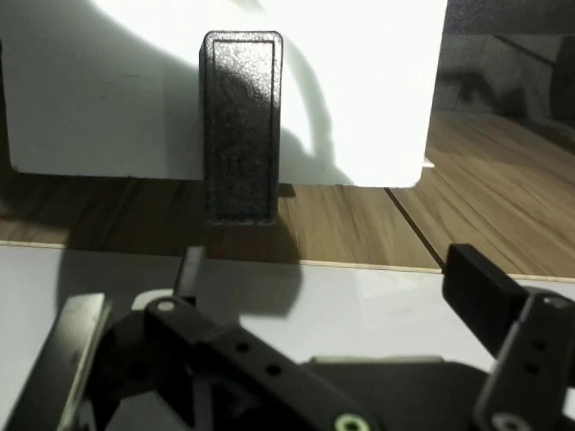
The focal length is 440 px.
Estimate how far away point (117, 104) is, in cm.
30.7
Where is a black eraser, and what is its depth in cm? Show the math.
Location: (242, 128)
Endpoints: (241, 31), (241, 224)
Size in pixels = 224 − 31 = 193 px
Physical size ≈ 12.0 cm
Depth = focal length × physical size ÷ size in pixels = 440 × 12.0 ÷ 193 = 27.4 cm
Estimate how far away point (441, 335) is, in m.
0.437
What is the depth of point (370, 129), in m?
0.306
